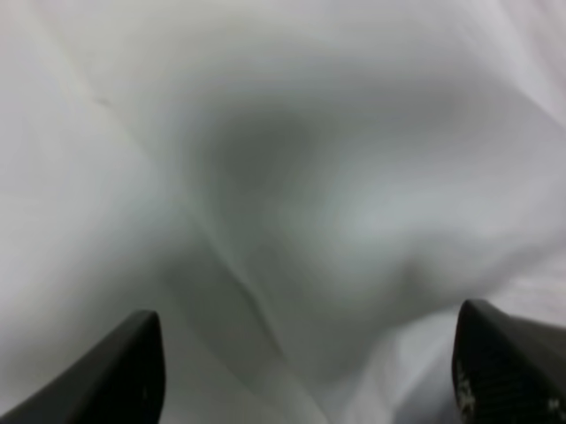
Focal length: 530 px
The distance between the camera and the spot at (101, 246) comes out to 16.9 cm.
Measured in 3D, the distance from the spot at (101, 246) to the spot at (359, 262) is 11.0 cm.
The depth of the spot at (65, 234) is 16.3 cm.
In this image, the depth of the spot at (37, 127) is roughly 15.7 cm.
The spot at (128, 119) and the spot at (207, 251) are 5.3 cm apart.
